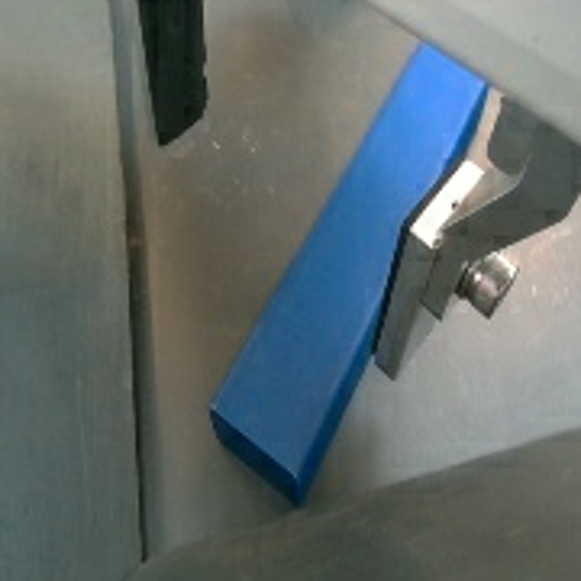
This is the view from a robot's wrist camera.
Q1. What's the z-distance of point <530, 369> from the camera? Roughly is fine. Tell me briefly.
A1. The depth of point <530, 369> is 0.17 m.

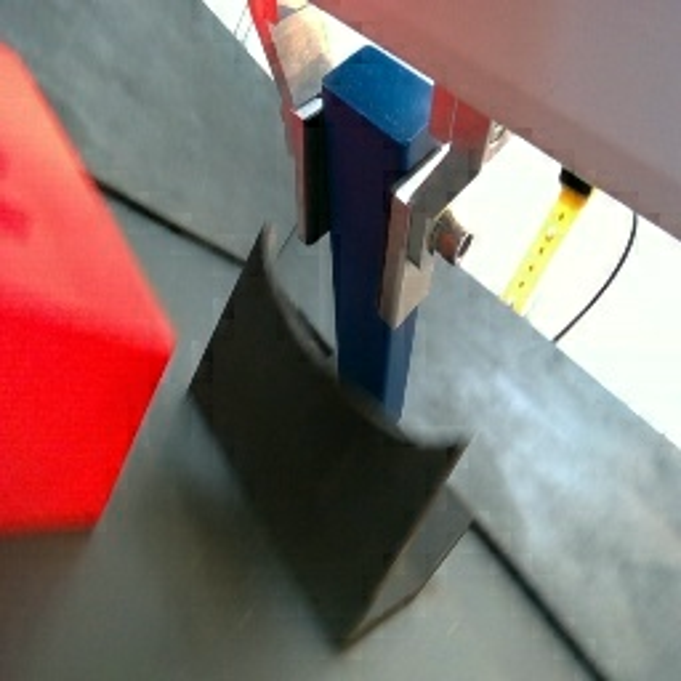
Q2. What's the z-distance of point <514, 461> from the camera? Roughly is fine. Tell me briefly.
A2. The depth of point <514, 461> is 0.37 m.

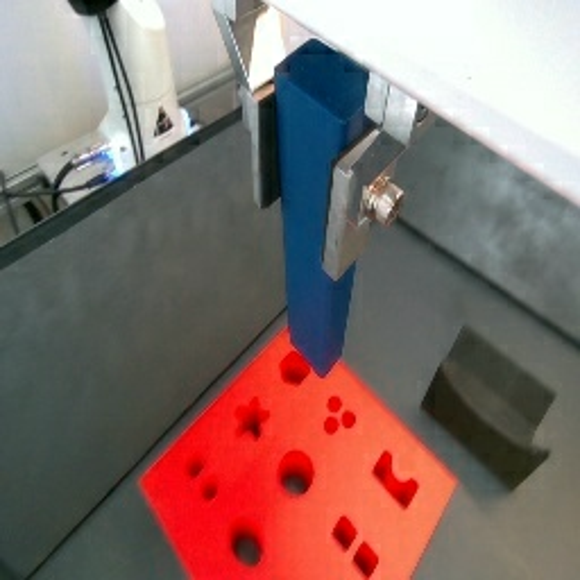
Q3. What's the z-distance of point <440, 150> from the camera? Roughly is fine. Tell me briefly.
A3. The depth of point <440, 150> is 0.61 m.

